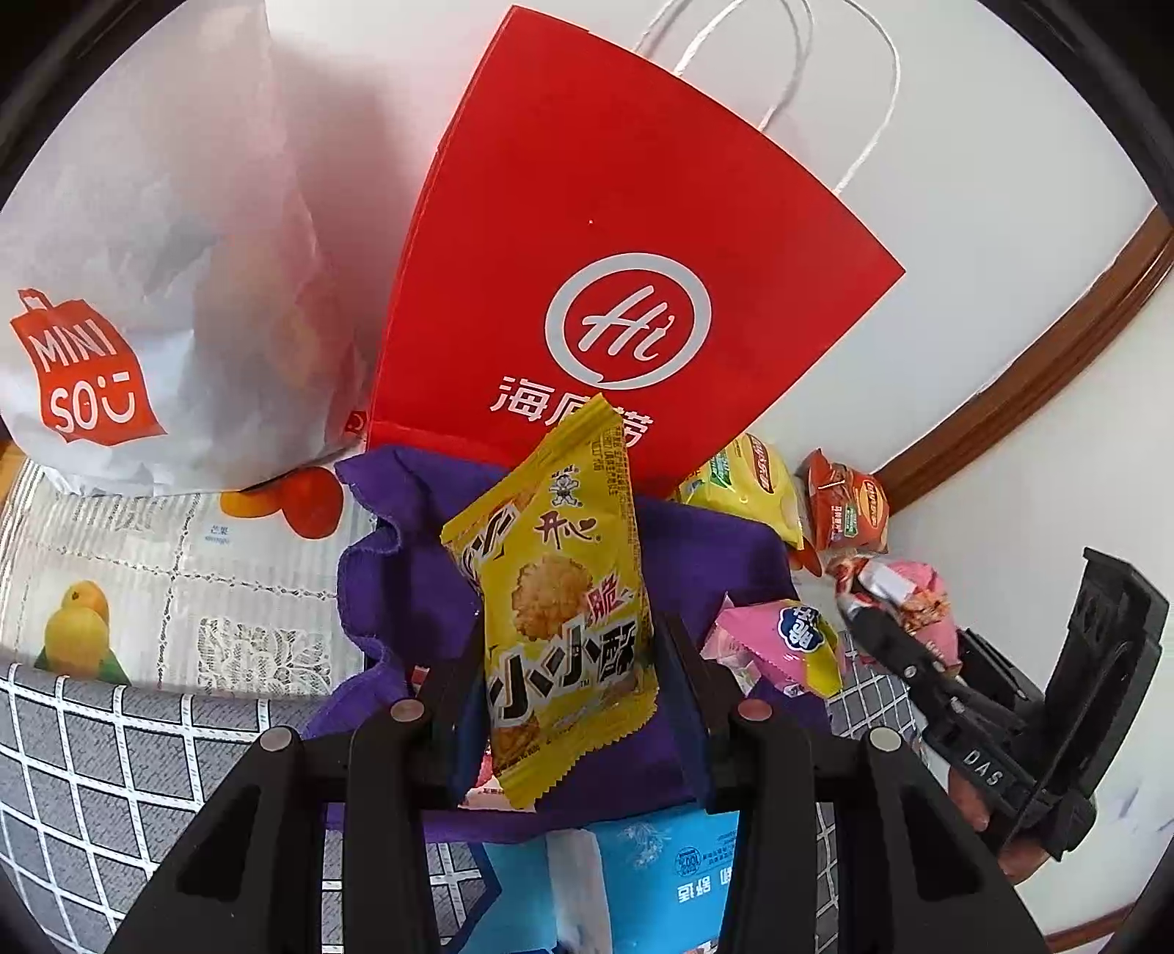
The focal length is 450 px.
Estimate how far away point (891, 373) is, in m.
0.405
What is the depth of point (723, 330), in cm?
21.5
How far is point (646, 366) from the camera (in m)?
0.233
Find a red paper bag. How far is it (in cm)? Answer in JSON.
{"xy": [605, 233], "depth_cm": 16.4}
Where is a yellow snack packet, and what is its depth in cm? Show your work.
Pixel: (548, 548)
Edge pixels: (484, 612), (644, 589)
Apparent size = sqrt((644 - 484)^2 + (612 - 589)^2) = 162 px
Physical size: about 3.7 cm
Depth = focal length * physical size / apparent size = 450 * 3.7 / 162 = 10.3 cm
